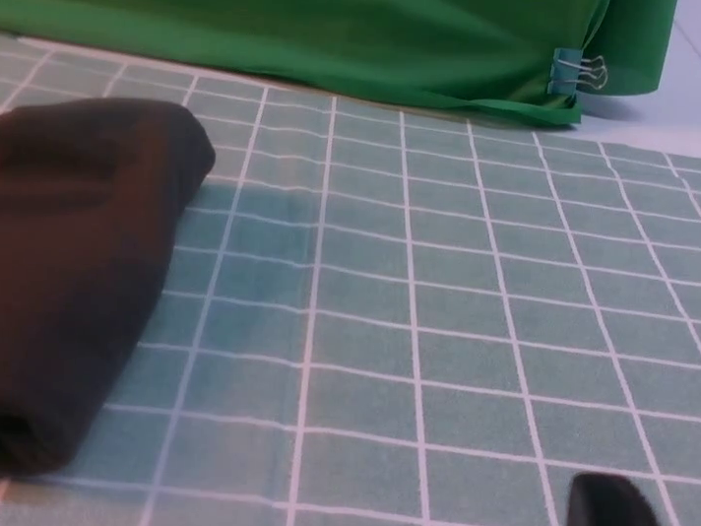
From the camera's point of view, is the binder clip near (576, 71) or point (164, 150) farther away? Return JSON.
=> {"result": "binder clip near (576, 71)"}
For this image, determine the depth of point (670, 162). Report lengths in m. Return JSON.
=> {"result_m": 0.626}
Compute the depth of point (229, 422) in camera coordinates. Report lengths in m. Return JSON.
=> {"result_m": 0.344}
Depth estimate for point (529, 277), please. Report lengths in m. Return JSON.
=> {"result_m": 0.468}
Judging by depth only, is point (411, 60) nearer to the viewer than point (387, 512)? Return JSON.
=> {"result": false}
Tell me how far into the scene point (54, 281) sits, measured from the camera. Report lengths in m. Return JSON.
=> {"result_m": 0.337}
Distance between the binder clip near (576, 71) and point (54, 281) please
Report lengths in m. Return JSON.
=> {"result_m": 0.421}
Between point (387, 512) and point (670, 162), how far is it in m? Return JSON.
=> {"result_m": 0.408}
